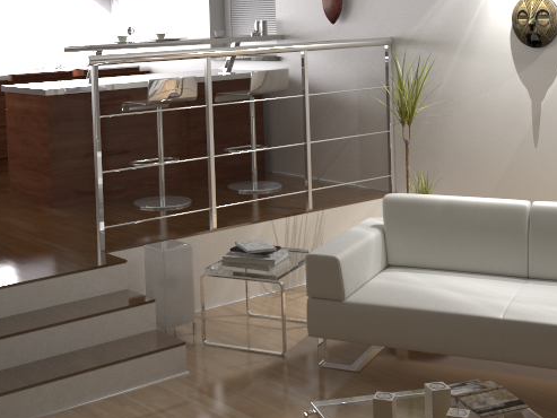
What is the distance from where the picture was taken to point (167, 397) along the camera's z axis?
4579 millimetres

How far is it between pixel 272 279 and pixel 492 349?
3.71 feet

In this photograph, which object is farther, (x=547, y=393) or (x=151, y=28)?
(x=151, y=28)

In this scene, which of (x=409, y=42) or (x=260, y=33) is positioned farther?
(x=260, y=33)

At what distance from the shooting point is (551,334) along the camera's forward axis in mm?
4295

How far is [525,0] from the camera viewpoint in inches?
226

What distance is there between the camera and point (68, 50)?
246 inches

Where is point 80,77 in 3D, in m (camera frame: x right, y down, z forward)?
(-1.71, -1.13, 8.41)

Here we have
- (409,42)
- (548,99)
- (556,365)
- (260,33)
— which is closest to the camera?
(556,365)

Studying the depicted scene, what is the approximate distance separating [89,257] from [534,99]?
106 inches

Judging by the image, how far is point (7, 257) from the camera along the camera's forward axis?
5254mm

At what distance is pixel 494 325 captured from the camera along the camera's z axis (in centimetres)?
439

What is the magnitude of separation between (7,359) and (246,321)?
153cm

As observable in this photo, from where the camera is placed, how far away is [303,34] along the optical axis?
7244mm

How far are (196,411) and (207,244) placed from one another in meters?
1.52

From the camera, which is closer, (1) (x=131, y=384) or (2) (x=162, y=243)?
(1) (x=131, y=384)

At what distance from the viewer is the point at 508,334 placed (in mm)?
4368

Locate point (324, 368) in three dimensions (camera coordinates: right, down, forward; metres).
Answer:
(0.21, 0.74, 4.90)

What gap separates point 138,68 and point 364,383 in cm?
490

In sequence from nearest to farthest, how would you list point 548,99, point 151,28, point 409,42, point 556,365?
point 556,365 < point 548,99 < point 409,42 < point 151,28

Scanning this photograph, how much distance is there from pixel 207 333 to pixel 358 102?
2.26m

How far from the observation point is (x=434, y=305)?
453 centimetres

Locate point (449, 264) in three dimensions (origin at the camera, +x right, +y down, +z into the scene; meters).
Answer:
(0.83, 0.26, 5.05)
